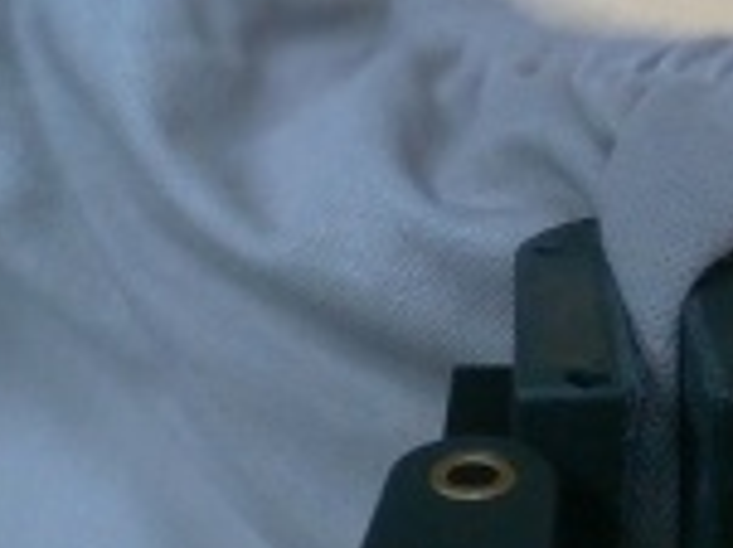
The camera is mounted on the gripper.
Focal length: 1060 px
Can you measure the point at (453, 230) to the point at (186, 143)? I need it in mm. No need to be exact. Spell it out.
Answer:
thirty-six millimetres
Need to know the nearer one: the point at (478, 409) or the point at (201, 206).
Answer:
the point at (478, 409)
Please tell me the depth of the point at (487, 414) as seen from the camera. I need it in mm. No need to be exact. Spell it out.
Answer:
eighty-six millimetres
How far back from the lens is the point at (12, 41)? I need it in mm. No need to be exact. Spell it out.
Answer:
one hundred thirty-nine millimetres
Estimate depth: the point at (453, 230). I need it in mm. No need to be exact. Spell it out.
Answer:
one hundred five millimetres
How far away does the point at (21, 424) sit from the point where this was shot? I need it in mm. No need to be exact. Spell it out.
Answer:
one hundred ninety-two millimetres
